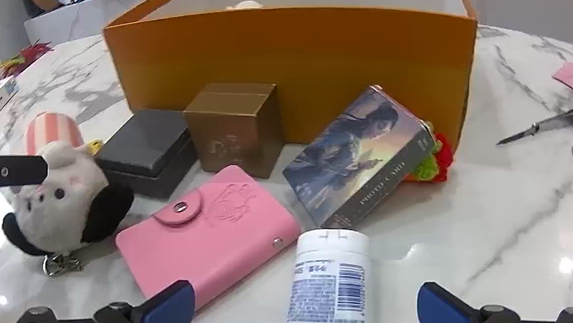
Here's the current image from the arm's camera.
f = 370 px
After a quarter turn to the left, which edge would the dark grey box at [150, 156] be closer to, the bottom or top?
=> bottom
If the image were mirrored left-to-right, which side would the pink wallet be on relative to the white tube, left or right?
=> right
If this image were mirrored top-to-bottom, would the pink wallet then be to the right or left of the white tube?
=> left
